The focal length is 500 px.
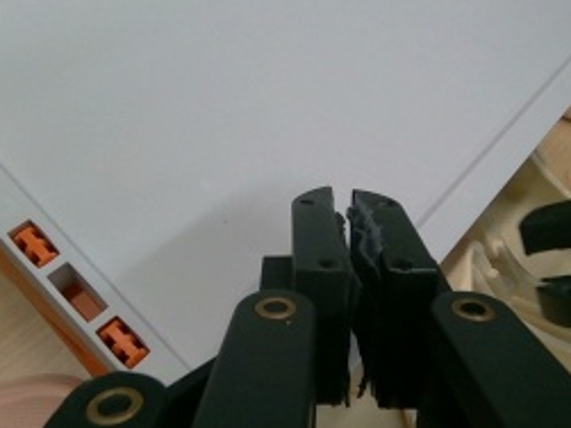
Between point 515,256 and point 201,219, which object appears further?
point 515,256

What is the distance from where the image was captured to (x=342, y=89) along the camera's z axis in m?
0.138

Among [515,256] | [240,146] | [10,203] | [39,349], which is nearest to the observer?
[10,203]

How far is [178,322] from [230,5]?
0.093 meters

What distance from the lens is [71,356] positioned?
0.247 meters

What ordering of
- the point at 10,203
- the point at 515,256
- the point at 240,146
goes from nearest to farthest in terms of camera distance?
1. the point at 10,203
2. the point at 240,146
3. the point at 515,256

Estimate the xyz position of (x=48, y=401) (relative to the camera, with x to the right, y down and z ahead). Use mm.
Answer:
(-107, 85, 222)

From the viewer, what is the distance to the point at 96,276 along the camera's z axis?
9.8cm

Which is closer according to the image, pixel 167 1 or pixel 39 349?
pixel 167 1

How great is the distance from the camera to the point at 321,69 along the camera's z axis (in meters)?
0.140

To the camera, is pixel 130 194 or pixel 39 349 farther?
pixel 39 349

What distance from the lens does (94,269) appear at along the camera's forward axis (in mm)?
99

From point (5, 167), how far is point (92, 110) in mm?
23

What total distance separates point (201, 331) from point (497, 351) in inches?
2.28

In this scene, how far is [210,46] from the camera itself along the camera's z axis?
0.135 meters

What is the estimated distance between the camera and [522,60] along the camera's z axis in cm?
16.1

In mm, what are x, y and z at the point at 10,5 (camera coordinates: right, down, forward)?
(-70, -53, 126)

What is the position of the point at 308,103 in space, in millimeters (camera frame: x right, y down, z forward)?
(6, -30, 133)

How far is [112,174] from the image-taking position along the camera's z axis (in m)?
0.111

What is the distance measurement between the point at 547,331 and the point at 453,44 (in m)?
0.230

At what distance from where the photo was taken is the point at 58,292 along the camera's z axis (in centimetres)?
9.7

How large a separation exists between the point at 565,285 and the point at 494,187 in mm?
86

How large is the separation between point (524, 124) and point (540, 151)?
273 millimetres
